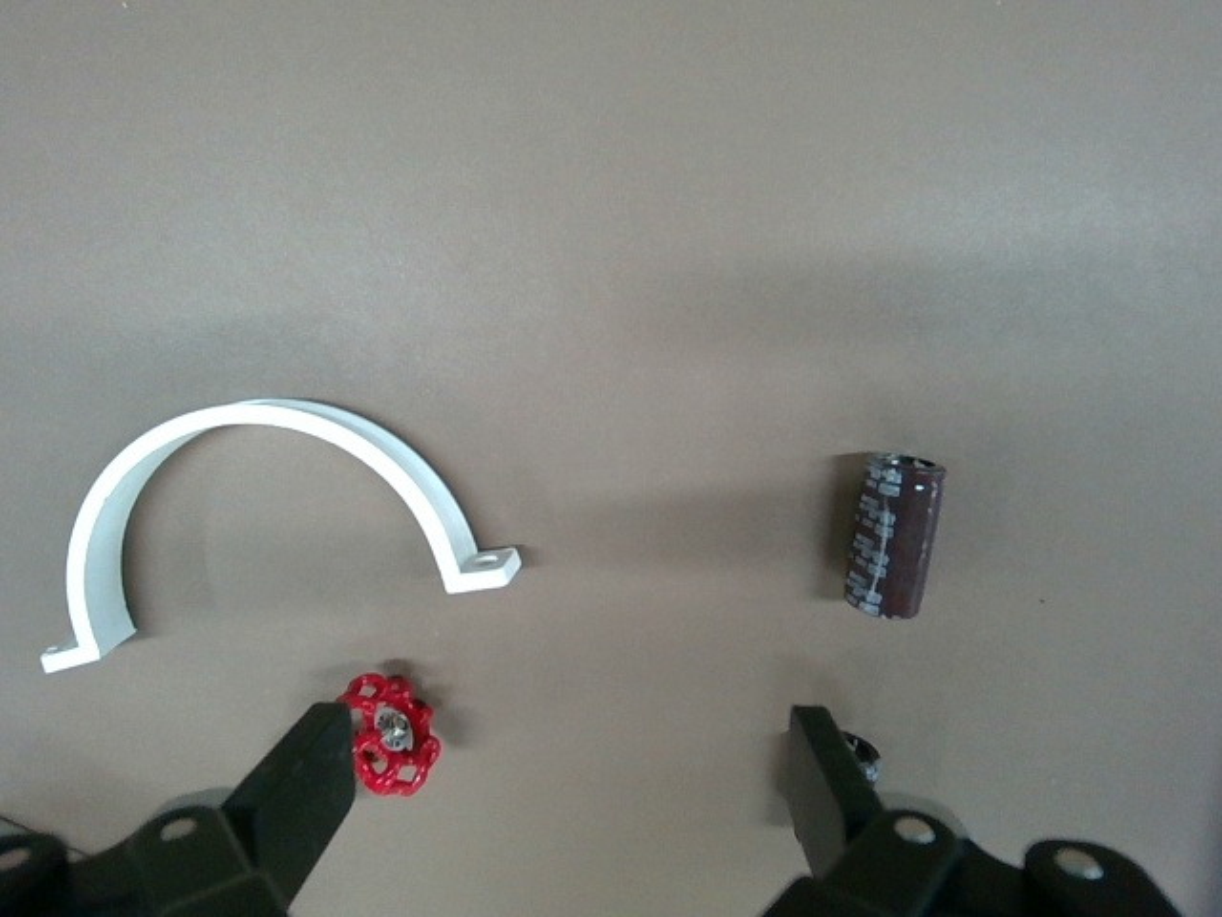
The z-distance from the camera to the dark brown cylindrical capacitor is 28.0 cm.
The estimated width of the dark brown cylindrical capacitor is 2.9 cm.
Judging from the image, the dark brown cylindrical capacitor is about 6.4 cm long.
